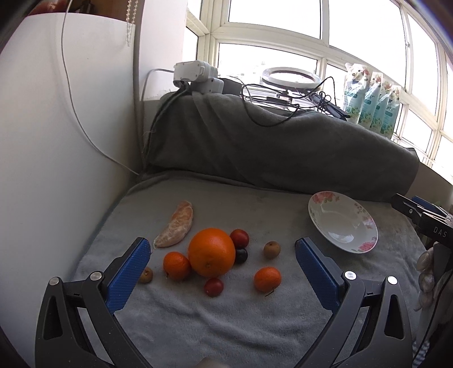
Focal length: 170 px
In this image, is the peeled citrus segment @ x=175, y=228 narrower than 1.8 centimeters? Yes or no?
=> no
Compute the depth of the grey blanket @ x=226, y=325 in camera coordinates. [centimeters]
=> 16.1
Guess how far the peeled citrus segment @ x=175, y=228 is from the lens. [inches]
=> 10.4
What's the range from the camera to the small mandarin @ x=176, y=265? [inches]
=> 7.9
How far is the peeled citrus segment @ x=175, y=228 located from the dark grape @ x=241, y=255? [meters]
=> 0.111
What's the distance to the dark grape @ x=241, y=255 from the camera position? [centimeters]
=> 24.2
